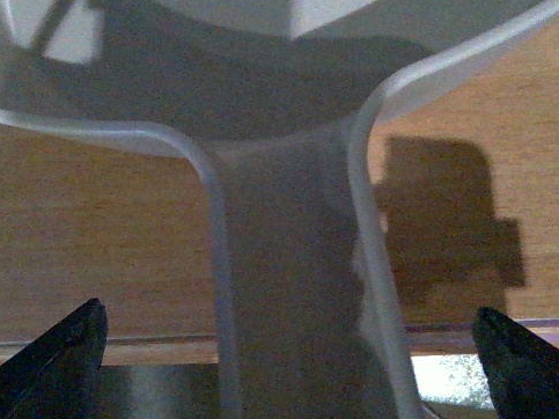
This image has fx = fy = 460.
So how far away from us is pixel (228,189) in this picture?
8.4 cm, roughly.
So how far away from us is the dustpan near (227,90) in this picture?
15.9 cm, roughly.
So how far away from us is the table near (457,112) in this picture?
15.1 cm, roughly.
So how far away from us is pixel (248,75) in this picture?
16.0 cm, roughly.
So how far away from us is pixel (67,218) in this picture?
15.9 cm, roughly.
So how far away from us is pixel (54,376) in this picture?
7.6 cm, roughly.
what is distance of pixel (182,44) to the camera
That's 16.5 cm.
